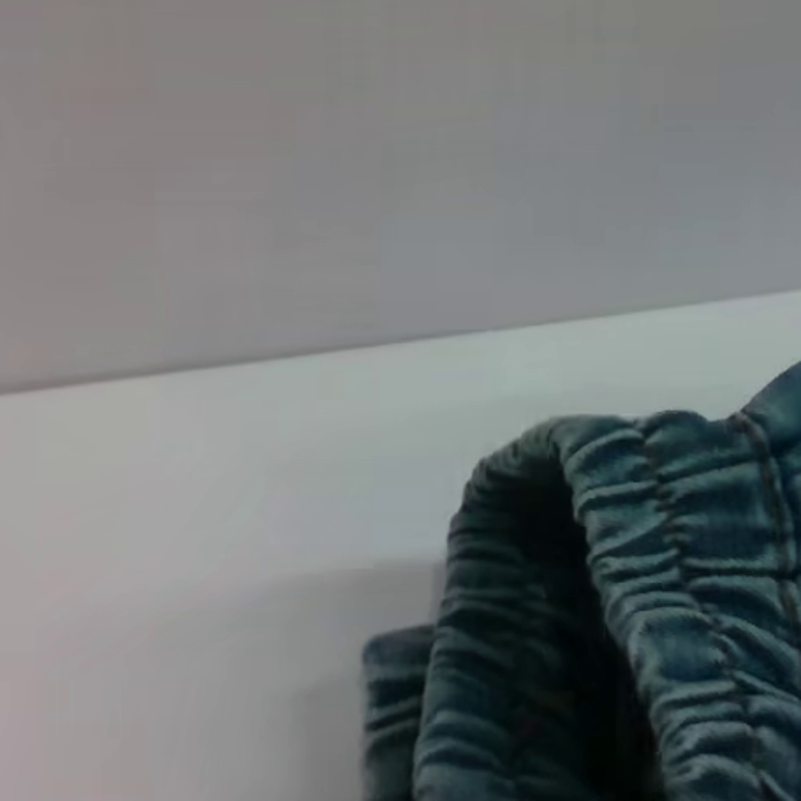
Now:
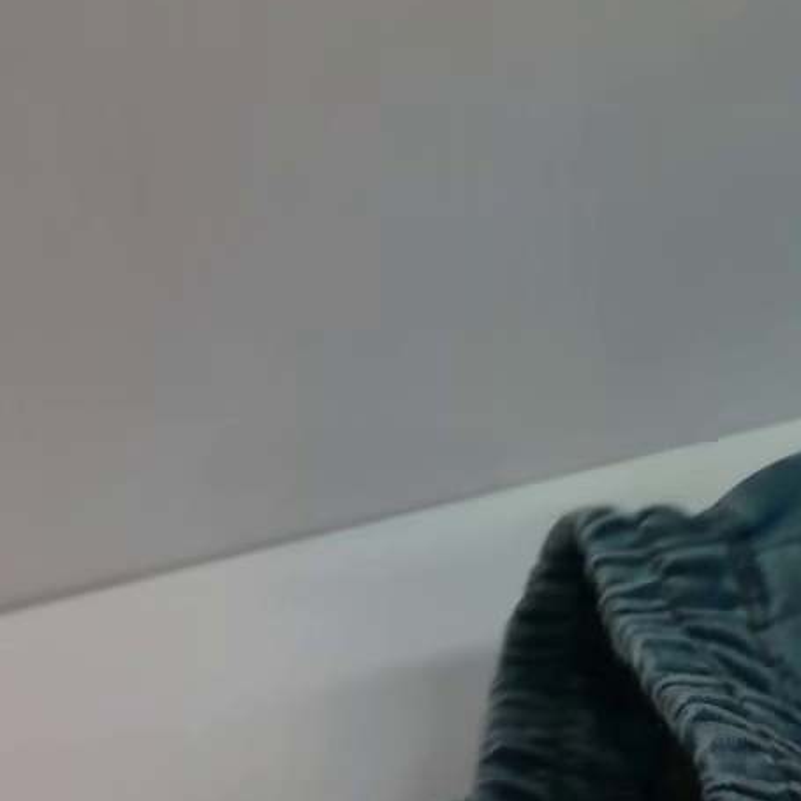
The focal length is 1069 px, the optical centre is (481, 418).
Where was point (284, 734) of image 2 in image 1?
[239, 551]
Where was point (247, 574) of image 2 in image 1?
[212, 388]
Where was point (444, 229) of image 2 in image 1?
[459, 19]
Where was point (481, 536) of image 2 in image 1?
[463, 374]
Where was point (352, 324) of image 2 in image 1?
[347, 120]
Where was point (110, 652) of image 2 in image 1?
[59, 451]
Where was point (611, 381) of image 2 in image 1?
[619, 222]
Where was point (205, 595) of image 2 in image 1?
[165, 405]
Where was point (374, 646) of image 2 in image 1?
[341, 473]
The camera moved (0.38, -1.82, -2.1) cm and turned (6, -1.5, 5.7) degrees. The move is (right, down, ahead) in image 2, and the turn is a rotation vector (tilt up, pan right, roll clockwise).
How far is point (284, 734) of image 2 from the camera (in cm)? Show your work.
In image 1: (239, 551)
Lens distortion: small
With the camera's turn undone = (239, 551) rotated by (-6, 1.5, -5.7) degrees = (284, 688)
Disparity in y = 688 − 734 = -46 px
Pixels from centre = 688 − 418 = 270 px
Depth = (focal length × move down − pixels from centre × move ahead) / disparity = (1069 × (-1.82) − 270 × (-2.1)) / (-46) = (-1945.58 − (-567)) / (-46) = -1378.58 / (-46) = 30.0 cm
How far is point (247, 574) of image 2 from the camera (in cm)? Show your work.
In image 1: (212, 388)
Lens distortion: small
With the camera's turn undone = (212, 388) rotated by (-6, 1.5, -5.7) degrees = (245, 525)
Disparity in y = 525 − 574 = -49 px
Pixels from centre = 525 − 418 = 107 px
Depth = (focal length × move down − pixels from centre × move ahead) / disparity = (1069 × (-1.82) − 107 × (-2.1)) / (-49) = (-1945.58 − (-224.7)) / (-49) = -1720.88 / (-49) = 35.1 cm
